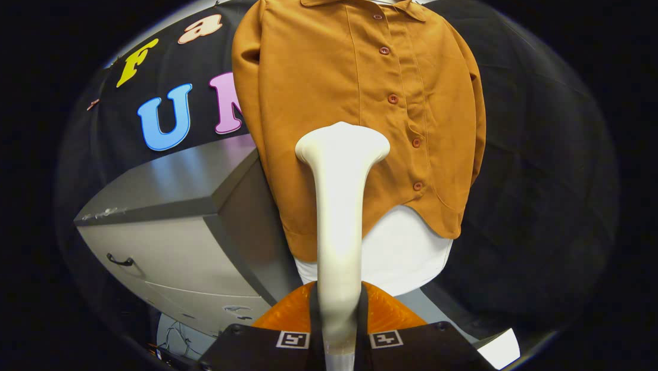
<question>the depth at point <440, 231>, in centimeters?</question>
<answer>31.9 centimeters</answer>
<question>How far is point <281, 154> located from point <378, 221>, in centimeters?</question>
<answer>19.5 centimeters</answer>
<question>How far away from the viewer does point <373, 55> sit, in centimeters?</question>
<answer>22.1 centimeters</answer>
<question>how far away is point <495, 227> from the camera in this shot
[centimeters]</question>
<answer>52.5 centimeters</answer>
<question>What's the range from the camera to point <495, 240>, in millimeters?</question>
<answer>520 millimeters</answer>
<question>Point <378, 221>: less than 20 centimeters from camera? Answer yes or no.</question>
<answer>no</answer>
